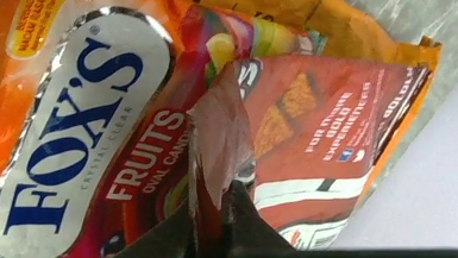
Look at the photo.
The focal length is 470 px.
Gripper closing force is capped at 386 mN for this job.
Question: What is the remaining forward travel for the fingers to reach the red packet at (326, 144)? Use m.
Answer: 0.054 metres

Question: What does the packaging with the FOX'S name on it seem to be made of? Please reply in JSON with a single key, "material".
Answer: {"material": "flexible plastic film"}

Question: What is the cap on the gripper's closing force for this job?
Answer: The gripper's closing force is capped at 386 mN.

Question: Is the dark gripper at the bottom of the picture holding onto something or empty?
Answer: It appears to be holding a pinched-up fold of a red packet.

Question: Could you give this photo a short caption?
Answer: Gripper pinching a red snack packet

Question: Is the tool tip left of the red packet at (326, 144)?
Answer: yes

